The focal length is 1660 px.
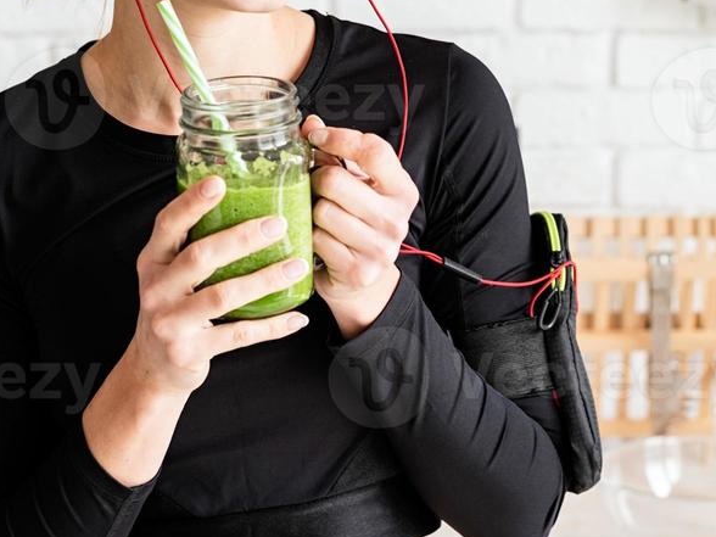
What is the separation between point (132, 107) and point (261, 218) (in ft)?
0.88

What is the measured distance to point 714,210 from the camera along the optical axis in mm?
2063

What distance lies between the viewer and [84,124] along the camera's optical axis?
46.6 inches

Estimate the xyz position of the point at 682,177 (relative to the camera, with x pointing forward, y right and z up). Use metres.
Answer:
(2.05, 0.41, 0.11)

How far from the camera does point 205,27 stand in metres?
1.13

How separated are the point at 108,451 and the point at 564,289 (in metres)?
0.33

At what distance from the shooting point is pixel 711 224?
2018 mm

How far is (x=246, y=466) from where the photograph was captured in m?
1.15

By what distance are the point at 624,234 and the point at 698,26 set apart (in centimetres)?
27

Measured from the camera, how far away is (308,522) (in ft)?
3.79

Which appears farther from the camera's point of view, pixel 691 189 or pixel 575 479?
pixel 691 189

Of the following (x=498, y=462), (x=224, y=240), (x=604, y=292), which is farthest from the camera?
(x=604, y=292)

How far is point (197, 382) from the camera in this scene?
1018mm

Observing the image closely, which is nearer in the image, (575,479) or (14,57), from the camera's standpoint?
(575,479)

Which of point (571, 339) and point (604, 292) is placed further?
point (604, 292)

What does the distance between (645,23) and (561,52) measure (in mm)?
110

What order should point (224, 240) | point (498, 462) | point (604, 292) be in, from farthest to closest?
1. point (604, 292)
2. point (498, 462)
3. point (224, 240)

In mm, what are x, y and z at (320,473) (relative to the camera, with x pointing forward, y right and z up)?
(1154, -25, -139)

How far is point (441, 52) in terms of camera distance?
3.90 ft

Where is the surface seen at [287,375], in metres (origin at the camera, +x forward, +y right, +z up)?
(1.14, -0.05, -0.07)

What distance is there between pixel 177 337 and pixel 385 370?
142 mm

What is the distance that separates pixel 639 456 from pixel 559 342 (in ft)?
2.63

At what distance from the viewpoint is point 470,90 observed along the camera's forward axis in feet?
3.87
